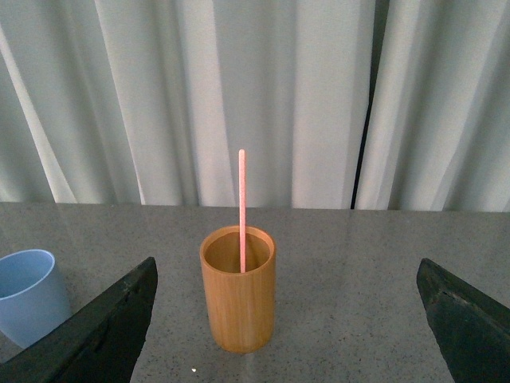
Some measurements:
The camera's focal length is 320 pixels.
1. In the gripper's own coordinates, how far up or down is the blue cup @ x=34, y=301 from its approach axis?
The gripper should go 19.4 cm down.
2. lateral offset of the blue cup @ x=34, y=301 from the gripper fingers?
Something like 24.2 cm to the left.
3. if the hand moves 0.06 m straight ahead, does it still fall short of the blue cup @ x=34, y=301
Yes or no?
yes
